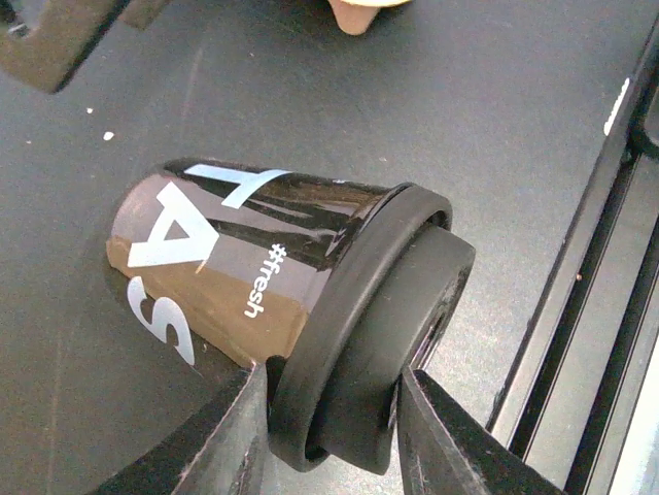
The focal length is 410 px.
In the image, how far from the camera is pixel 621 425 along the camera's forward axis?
0.597ft

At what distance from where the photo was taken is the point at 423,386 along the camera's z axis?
8.1 centimetres

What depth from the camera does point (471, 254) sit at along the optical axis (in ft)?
0.355

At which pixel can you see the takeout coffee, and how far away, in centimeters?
(237, 278), 10.3 centimeters

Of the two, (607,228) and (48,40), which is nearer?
(48,40)

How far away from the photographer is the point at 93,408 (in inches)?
6.51

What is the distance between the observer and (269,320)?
0.316 ft

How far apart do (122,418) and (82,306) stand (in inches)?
2.01

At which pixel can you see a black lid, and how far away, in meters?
(381,330), 0.093 meters

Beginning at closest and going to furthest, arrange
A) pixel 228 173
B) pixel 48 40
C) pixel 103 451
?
pixel 48 40 < pixel 228 173 < pixel 103 451

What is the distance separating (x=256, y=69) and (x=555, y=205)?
175mm

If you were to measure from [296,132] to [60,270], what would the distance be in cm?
12.8

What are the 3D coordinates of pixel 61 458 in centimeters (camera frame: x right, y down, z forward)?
(-10.8, 8.3, 16.0)

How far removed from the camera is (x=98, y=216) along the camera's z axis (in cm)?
18.7

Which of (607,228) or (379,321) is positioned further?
(607,228)

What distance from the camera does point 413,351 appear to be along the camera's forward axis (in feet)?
0.305

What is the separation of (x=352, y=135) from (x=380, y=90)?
0.109 feet

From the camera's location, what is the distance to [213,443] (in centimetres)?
6.0

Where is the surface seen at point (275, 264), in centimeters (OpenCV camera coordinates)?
(-1.4, 0.3, 9.9)
